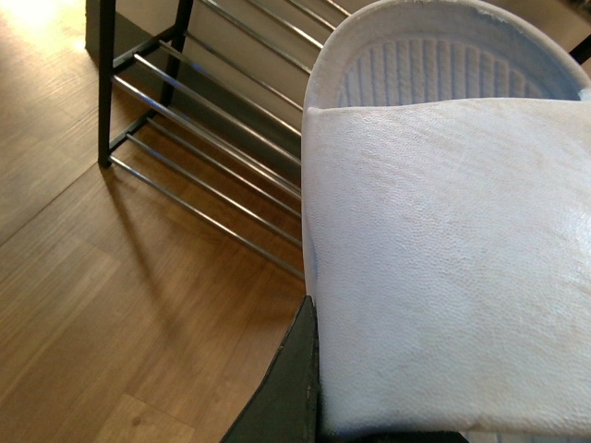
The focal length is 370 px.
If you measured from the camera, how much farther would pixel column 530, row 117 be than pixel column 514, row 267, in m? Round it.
0.02 metres
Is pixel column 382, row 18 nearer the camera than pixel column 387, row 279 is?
No
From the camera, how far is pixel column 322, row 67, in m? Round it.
0.12 metres
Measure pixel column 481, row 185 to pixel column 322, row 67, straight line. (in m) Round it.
0.07 metres
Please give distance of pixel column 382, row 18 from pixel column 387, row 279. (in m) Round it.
0.10 metres
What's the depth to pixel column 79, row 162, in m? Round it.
0.54 metres
